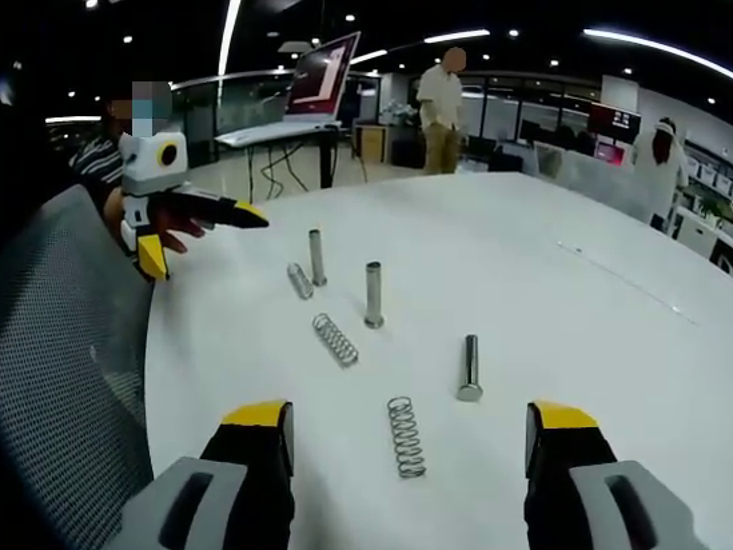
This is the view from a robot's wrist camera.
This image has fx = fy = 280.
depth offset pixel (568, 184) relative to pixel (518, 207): 397 mm.
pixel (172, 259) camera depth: 366 mm.
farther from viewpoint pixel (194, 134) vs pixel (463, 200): Pixel (194, 134).
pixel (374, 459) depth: 140 mm.
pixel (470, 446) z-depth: 141 mm.
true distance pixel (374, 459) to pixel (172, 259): 403 mm.
